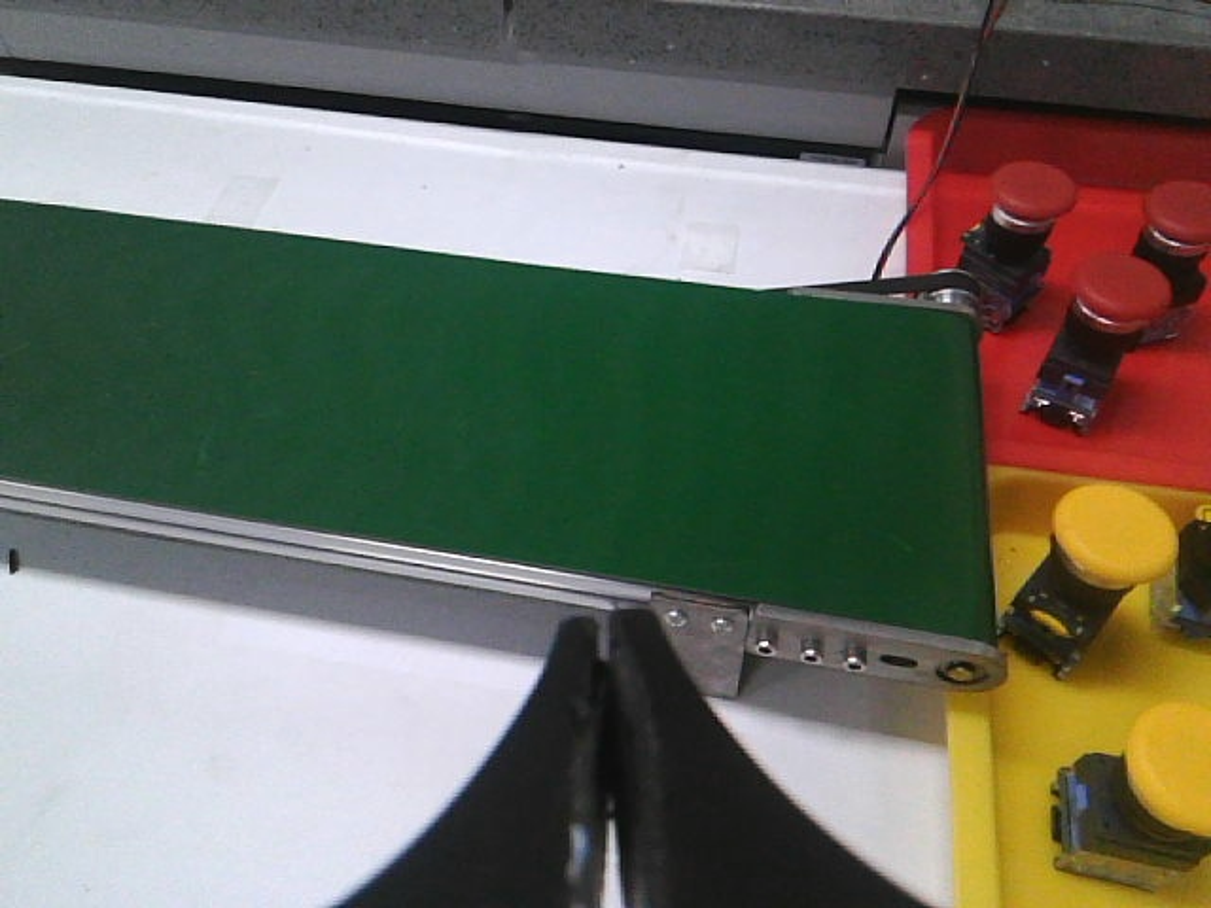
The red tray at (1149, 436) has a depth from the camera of 427 millimetres.
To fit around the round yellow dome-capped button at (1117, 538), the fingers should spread 36 millimetres.
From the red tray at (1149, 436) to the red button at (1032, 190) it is 124 millimetres.
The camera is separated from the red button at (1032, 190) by 419 millimetres.
